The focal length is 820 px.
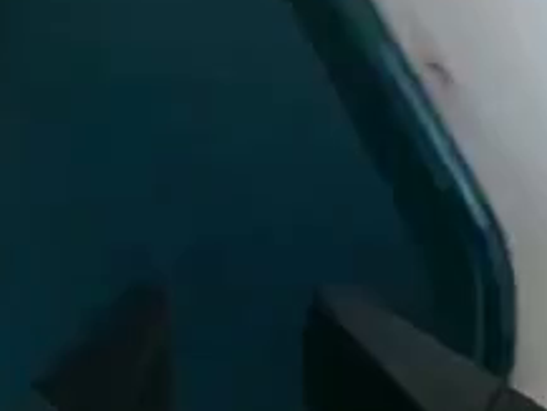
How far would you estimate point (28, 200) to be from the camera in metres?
0.287

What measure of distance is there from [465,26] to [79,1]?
0.134 meters

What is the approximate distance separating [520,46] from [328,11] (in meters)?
0.057

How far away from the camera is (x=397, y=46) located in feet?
0.793

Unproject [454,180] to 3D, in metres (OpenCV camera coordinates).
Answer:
(0.049, -0.007, 0.232)

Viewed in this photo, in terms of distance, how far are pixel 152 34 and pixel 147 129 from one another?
1.33 inches

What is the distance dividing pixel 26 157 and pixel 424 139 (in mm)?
143

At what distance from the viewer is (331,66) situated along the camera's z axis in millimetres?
260

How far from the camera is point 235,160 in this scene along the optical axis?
0.269 m

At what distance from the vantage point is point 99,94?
0.283m

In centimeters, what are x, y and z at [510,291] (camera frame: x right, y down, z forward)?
(6.2, 2.3, 23.0)

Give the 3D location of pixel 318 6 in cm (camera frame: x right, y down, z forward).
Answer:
(1.3, -6.3, 25.8)

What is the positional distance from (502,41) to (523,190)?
0.045 metres

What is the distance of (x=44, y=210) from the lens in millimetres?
286

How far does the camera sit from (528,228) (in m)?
0.249

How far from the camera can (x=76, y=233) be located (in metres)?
0.281

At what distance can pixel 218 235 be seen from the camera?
0.268 m

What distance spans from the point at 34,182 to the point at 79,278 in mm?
40
